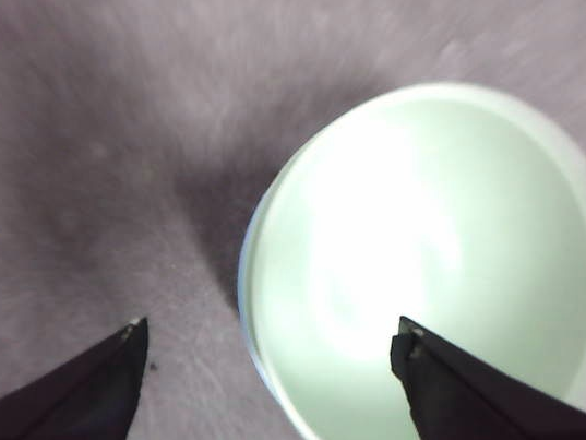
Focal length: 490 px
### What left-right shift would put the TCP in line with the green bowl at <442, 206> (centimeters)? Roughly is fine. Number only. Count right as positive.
8

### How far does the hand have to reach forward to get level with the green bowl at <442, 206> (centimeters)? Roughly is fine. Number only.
11

